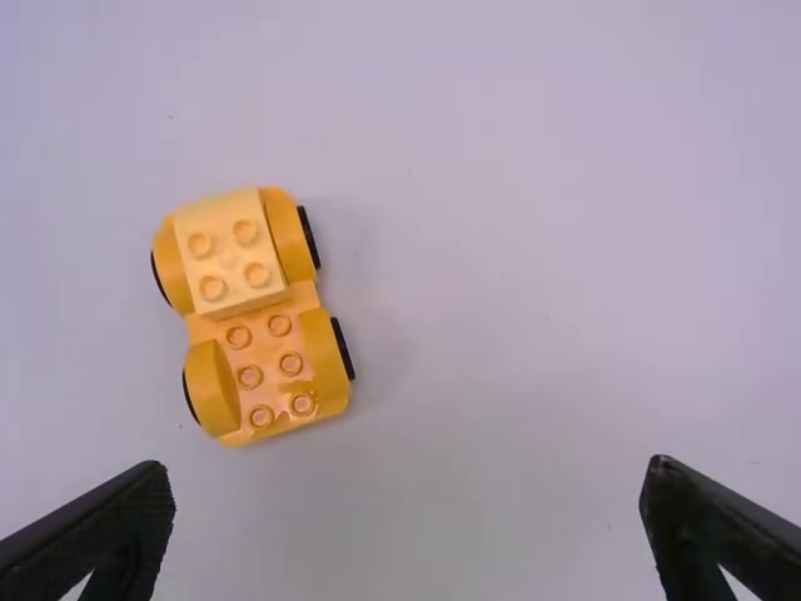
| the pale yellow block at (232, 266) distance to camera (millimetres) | 172 |
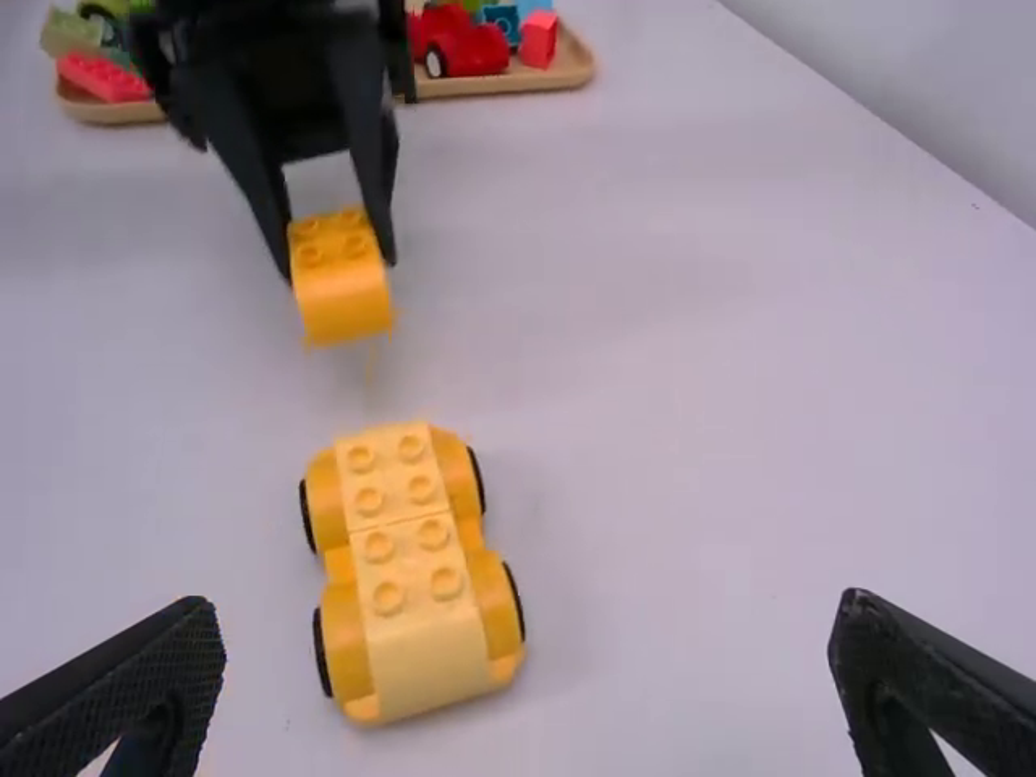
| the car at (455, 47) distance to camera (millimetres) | 455 |
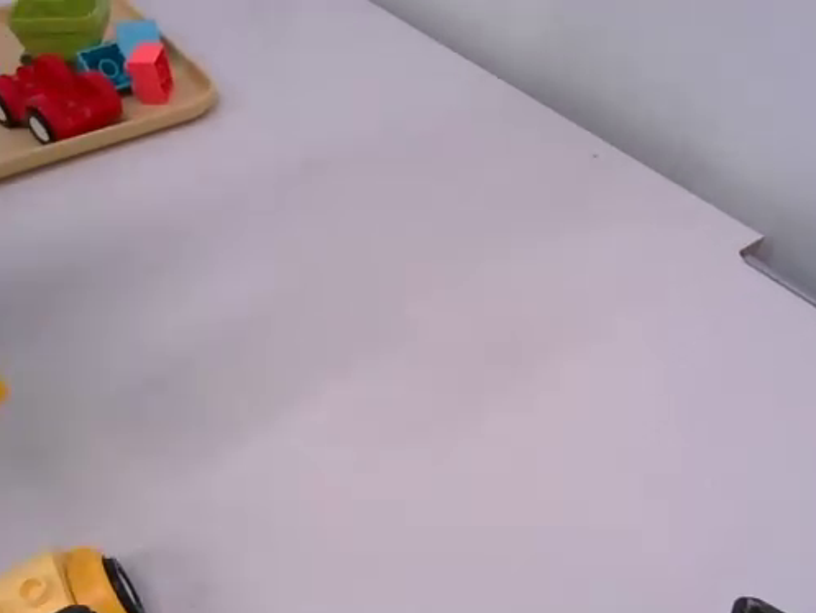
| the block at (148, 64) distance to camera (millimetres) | 461 |
